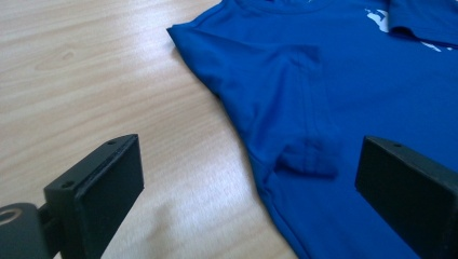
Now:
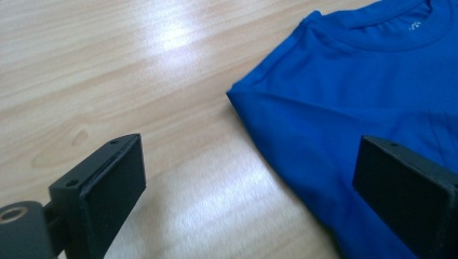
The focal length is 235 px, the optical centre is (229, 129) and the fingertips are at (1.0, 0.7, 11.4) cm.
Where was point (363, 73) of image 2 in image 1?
[265, 26]
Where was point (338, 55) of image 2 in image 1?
[251, 15]
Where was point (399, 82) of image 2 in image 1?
[287, 31]
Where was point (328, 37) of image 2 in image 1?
[244, 3]
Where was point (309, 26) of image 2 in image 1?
out of view
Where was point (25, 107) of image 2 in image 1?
[28, 38]
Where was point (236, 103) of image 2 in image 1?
[173, 35]
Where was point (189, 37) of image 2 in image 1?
[151, 2]
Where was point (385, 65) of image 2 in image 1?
[281, 22]
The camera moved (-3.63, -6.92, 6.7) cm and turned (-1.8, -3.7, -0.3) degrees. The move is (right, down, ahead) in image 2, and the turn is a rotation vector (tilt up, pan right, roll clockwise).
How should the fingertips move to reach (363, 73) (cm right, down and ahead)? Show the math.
Same point in image 1: (265, 26)
Lens distortion: small
Without the rotation = (265, 26) rotated by (1.8, 3.7, 0.3) degrees = (282, 16)
Parallax in x = 282 − 363 = -81 px
Pixels from centre = 282 − 229 = 53 px
Depth = (focal length × move right − pixels from centre × move ahead) ÷ parallax = (235 × (-3.63) − 53 × 6.7) ÷ (-81) = (-853.05 − 355.1) ÷ (-81) = -1208.15 ÷ (-81) = 14.9 cm
Right of the camera = (x − centre x) × depth ÷ focal length = (363 − 229) × 14.9 ÷ 235 = 8.5 cm
Down from the camera = (y − centre y) × depth ÷ focal length = (73 − 129) × 14.9 ÷ 235 = -3.6 cm
Offset = (right, down, depth) − fingertips = (8.5, -3.6, 14.9) − (1.0, 0.7, 11.4) = (7.5, -4.3, 3.5) cm
Between the fingers? no
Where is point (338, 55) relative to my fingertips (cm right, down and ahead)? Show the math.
Same point in image 1: (251, 15)
Lens distortion: small
Without the rotation = (251, 15) rotated by (1.8, 3.7, 0.3) degrees = (268, 5)
Parallax in x = 268 − 338 = -70 px
Pixels from centre = 268 − 229 = 39 px
Depth = (focal length × move right − pixels from centre × move ahead) ÷ parallax = (235 × (-3.63) − 39 × 6.7) ÷ (-70) = (-853.05 − 261.3) ÷ (-70) = -1114.35 ÷ (-70) = 15.9 cm
Right of the camera ≈ 7.5 cm
Down from the camera ≈ -5.1 cm
Offset = (right, down, depth) − fingertips = (7.5, -5.1, 15.9) − (1.0, 0.7, 11.4) = (6.5, -5.8, 4.5) cm
Between the fingers? no
